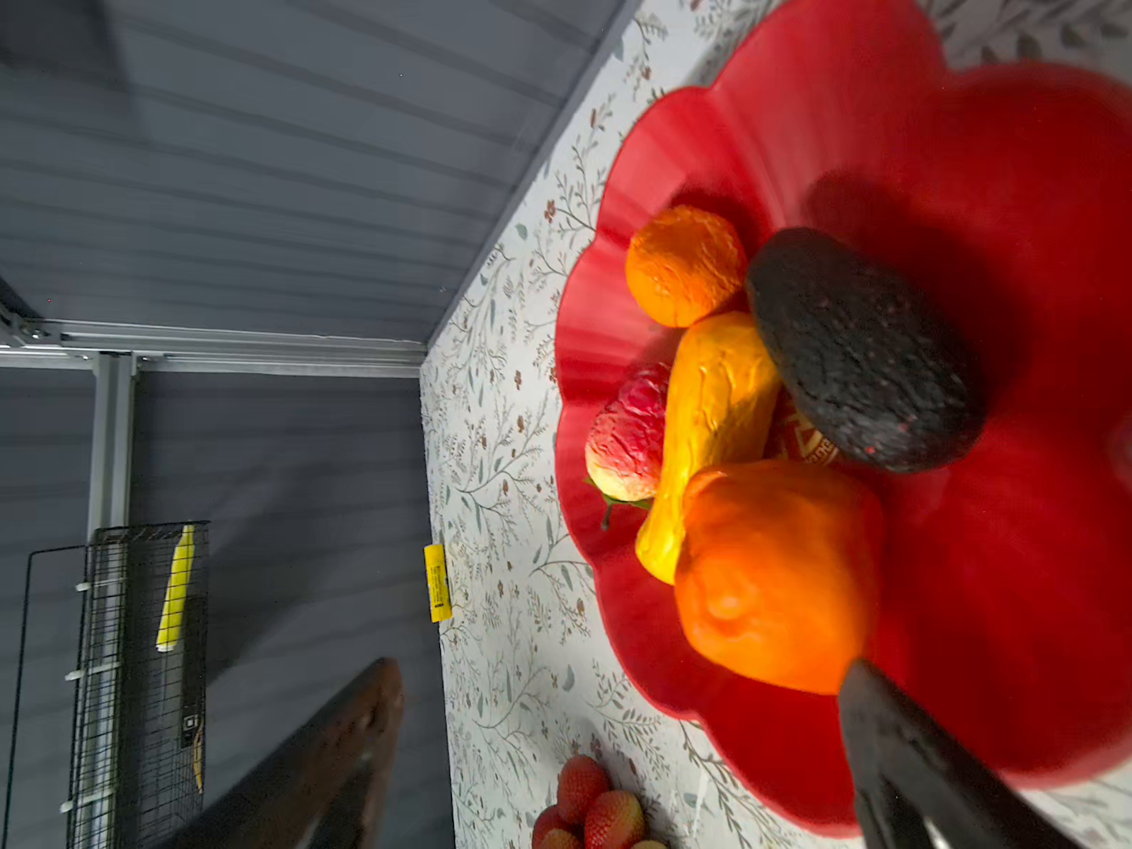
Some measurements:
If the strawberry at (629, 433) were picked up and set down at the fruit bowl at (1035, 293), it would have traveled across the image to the right.
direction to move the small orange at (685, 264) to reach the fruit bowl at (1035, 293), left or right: right
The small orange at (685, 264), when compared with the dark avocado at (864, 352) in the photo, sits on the left.
